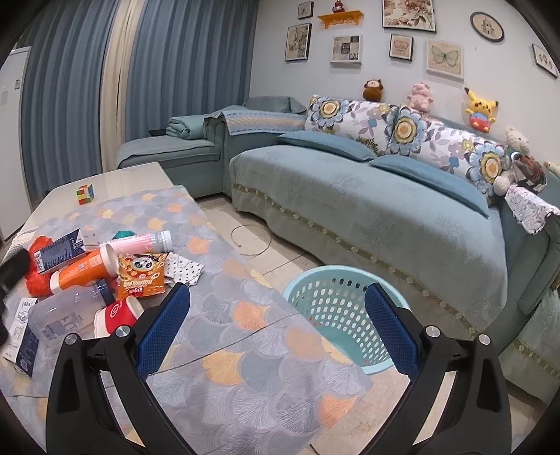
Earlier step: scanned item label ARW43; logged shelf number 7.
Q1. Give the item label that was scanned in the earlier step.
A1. ARW43

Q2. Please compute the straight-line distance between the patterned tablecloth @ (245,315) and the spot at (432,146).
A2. Approximately 121.3 cm.

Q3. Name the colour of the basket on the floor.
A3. The basket on the floor is pale mint green.

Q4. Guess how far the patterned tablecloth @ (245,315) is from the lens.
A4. Somewhere near 26.9 cm.

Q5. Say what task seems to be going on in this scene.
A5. The gripper seems to be working with the packets and rolls gathered on the table, perhaps to sort or tidy them.

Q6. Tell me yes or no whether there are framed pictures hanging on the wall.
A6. Yes, several framed pictures hang on the wall.

